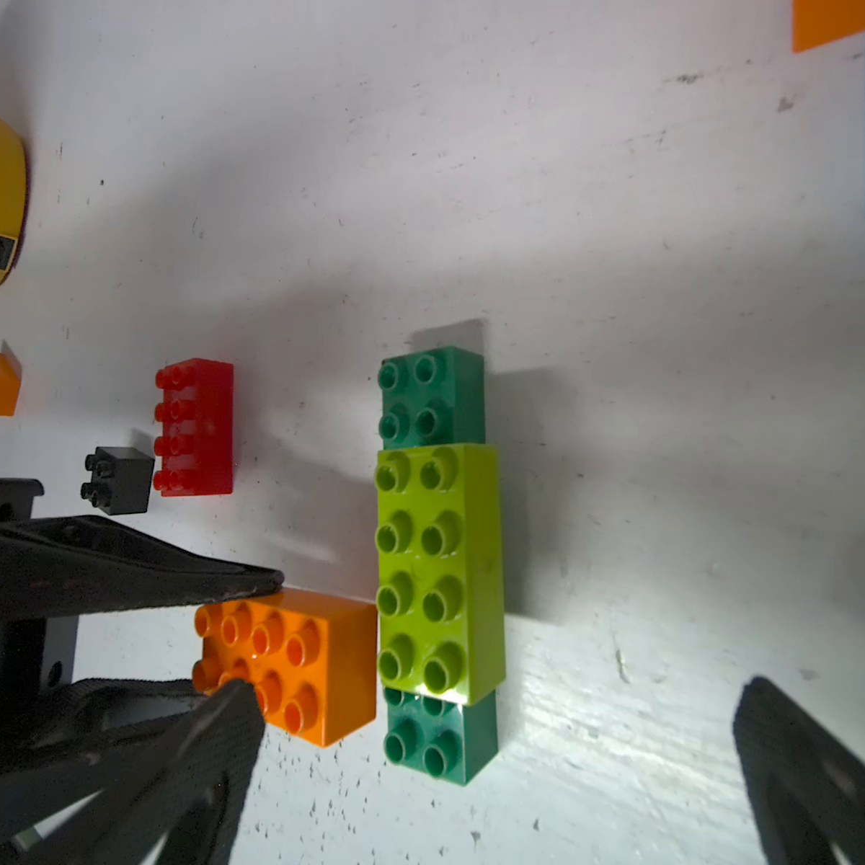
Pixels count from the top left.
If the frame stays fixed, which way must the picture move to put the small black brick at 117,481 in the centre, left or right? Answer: Right.
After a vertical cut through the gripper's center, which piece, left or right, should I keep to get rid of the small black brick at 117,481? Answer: Right.
